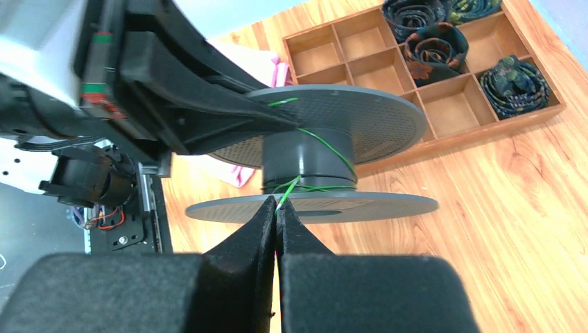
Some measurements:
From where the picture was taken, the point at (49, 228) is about 55 cm away.
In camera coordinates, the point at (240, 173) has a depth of 49 cm.
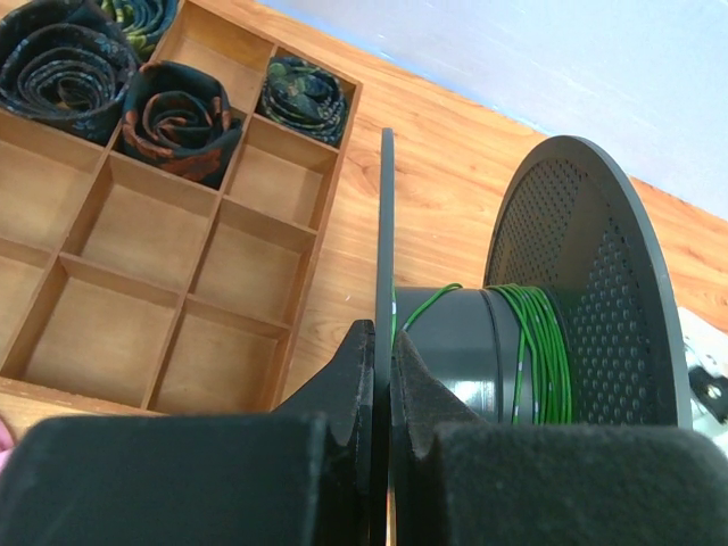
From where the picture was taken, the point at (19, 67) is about 36 cm away.
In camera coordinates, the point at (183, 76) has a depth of 39 cm.
